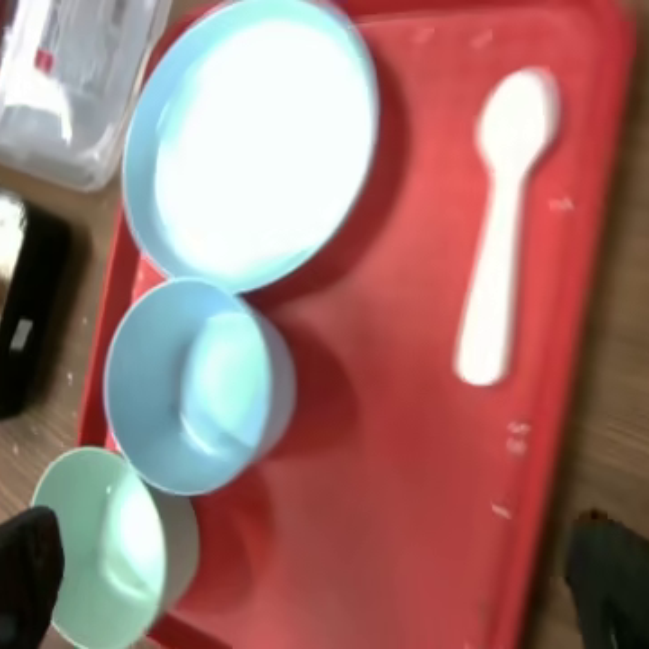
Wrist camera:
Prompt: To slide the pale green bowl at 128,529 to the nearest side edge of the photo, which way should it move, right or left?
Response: left

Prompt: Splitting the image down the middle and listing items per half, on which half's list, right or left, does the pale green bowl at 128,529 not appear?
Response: right

